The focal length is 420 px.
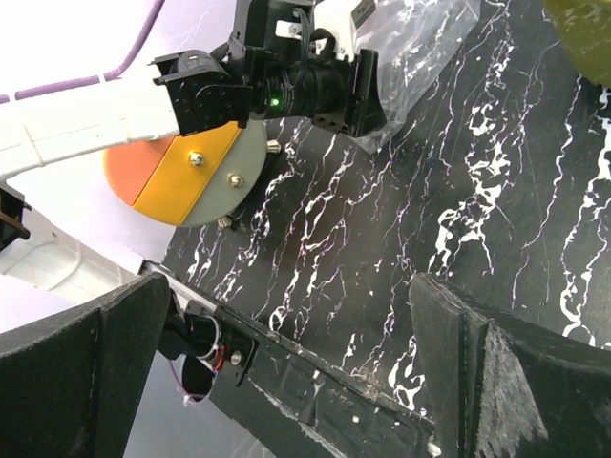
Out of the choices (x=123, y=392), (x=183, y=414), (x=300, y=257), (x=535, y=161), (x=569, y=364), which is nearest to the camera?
(x=569, y=364)

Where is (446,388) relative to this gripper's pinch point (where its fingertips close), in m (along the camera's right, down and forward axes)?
(0.044, 0.025, -0.038)

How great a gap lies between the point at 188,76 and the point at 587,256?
1.265 ft

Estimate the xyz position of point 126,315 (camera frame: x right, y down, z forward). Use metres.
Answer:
(-0.049, 0.024, 0.114)

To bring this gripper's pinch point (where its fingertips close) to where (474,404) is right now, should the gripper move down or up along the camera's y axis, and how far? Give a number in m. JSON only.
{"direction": "down", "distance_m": 0.021}

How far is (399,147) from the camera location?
539mm

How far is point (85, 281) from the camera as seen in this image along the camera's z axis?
1.517ft

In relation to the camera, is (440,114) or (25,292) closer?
(440,114)

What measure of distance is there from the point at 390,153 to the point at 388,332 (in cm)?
23.3

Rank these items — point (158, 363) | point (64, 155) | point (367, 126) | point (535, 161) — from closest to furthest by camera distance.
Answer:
point (64, 155), point (535, 161), point (367, 126), point (158, 363)

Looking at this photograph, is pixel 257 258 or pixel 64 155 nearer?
pixel 64 155

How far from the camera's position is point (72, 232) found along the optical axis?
2.555ft

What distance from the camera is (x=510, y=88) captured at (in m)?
0.462

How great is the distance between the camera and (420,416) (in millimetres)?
407

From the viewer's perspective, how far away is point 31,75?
27.01 inches

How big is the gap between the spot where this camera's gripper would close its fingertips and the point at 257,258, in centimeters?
51.0

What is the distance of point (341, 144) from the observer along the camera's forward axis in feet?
2.015

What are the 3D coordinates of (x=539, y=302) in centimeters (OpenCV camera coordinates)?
(21.3, 6.7, 37.0)

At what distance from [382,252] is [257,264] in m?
0.224

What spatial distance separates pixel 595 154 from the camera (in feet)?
1.249

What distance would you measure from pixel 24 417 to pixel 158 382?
0.721 m

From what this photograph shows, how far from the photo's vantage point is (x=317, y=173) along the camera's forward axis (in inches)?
24.70

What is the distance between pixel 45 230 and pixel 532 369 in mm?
468

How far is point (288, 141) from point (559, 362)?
0.663 meters

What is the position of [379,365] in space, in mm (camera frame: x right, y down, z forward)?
(82, 151, 453)

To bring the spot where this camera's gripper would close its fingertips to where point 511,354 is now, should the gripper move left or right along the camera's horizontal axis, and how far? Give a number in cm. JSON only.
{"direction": "right", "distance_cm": 4.5}

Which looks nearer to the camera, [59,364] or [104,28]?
[59,364]
